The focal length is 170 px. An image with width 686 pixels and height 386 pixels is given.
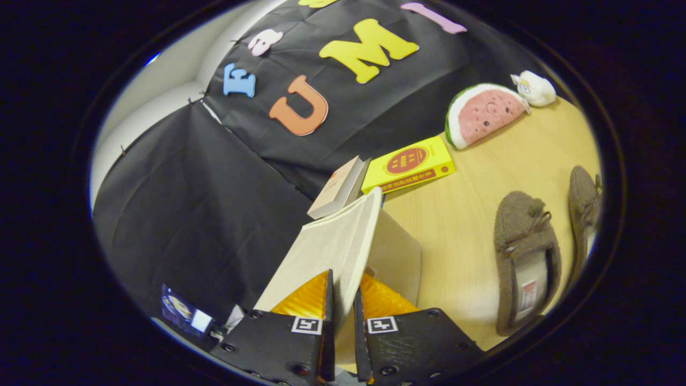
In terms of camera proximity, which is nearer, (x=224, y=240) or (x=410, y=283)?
(x=410, y=283)

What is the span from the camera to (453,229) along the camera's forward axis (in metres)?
0.26

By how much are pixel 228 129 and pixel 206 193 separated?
555 mm

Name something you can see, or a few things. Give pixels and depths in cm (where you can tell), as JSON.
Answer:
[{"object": "wooden counter", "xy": [461, 225], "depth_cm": 24.9}, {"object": "small book", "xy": [337, 187], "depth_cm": 53.9}, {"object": "yellow carton", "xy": [410, 163], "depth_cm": 44.6}, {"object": "pale storage box", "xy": [396, 257]}, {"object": "watermelon plush", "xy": [482, 112]}, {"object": "white plush", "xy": [535, 88]}]

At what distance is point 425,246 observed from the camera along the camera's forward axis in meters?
0.28

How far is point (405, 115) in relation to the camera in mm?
633

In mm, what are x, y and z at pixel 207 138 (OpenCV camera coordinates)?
(-928, -432, 779)

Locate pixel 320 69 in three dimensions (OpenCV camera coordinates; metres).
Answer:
(-0.130, -0.676, 0.581)

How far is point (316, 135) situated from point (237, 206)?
0.61 metres

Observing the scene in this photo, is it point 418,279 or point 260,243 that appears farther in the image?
point 260,243

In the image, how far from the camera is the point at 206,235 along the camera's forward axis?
0.65 meters

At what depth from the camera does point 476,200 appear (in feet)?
0.86

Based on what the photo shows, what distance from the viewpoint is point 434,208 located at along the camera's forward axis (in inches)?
13.07

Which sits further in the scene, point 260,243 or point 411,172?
point 260,243

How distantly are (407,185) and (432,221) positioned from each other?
155 millimetres

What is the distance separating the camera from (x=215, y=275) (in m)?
0.60

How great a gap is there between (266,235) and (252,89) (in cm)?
100.6

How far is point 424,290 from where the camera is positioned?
7.96 inches
